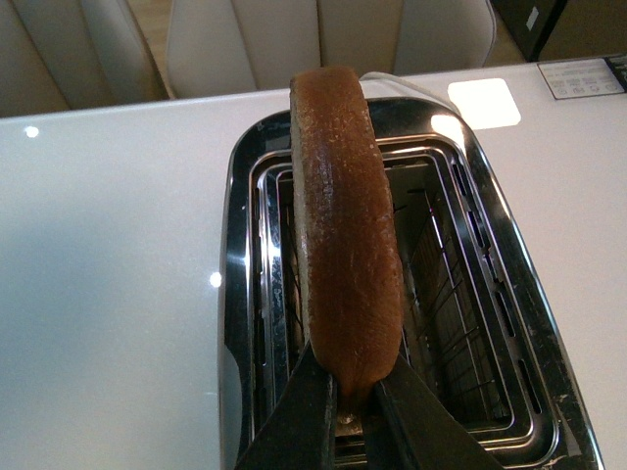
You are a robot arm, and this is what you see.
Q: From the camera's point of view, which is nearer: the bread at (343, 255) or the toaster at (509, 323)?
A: The bread is closer.
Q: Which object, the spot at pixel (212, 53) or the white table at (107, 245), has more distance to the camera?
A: The spot at pixel (212, 53) sits farther back.
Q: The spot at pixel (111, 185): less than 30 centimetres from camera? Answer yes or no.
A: no
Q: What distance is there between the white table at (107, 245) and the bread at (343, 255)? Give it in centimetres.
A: About 43.4 centimetres.
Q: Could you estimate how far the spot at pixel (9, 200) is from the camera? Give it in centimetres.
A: Estimated at 48.0 centimetres.
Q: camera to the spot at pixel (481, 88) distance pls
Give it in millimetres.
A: The camera is 525 millimetres from the spot at pixel (481, 88).
